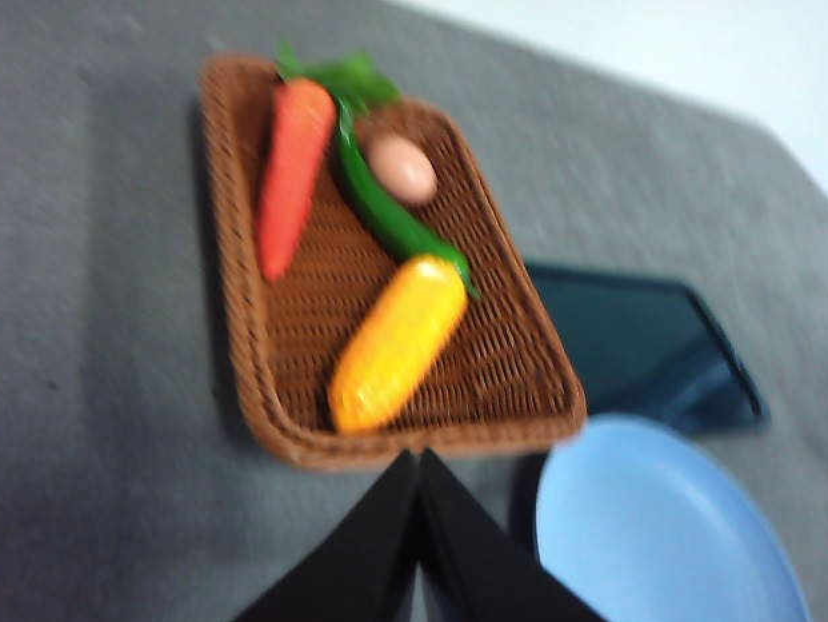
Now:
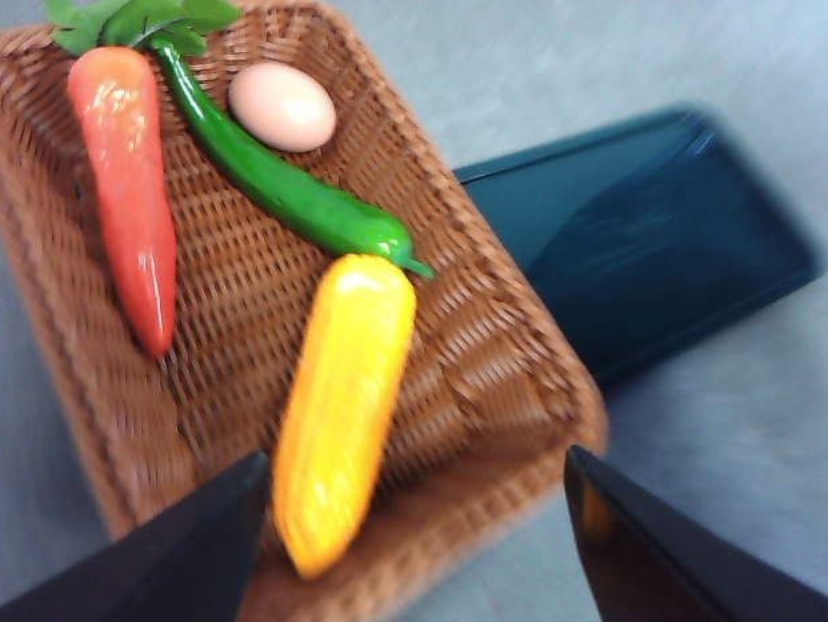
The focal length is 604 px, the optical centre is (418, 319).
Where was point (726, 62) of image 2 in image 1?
[715, 268]
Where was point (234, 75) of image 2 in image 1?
[375, 135]
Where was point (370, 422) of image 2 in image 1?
[416, 358]
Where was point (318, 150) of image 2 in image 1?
[417, 204]
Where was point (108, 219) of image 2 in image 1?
[272, 180]
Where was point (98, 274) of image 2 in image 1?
[250, 215]
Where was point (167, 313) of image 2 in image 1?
[288, 252]
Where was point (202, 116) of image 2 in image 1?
[347, 151]
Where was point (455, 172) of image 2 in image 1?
hidden
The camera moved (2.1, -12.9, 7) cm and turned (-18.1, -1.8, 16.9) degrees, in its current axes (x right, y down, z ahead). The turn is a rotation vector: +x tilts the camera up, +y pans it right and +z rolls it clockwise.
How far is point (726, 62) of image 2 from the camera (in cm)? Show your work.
Match in image 1: (715, 268)
Lens distortion: small
Corrected for the turn = (715, 268) rotated by (18.1, 1.8, -16.9) degrees = (711, -39)
Disparity in y = -39 - 62 = -101 px
Pixels from centre = -39 - 319 = -358 px
Depth = (focal length * move down - pixels from centre * move ahead) / disparity = (604 * (-12.9) - (-358) * 7) / (-101) = (-7791.6 - (-2506)) / (-101) = -5285.6 / (-101) = 52.3 cm
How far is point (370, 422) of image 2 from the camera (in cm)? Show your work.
Match in image 1: (416, 358)
Lens distortion: small
Corrected for the turn = (416, 358) rotated by (18.1, 1.8, -16.9) degrees = (418, 163)
Disparity in y = 163 - 422 = -259 px
Pixels from centre = 163 - 319 = -156 px
Depth = (focal length * move down - pixels from centre * move ahead) / disparity = (604 * (-12.9) - (-156) * 7) / (-259) = (-7791.6 - (-1092)) / (-259) = -6699.6 / (-259) = 25.9 cm
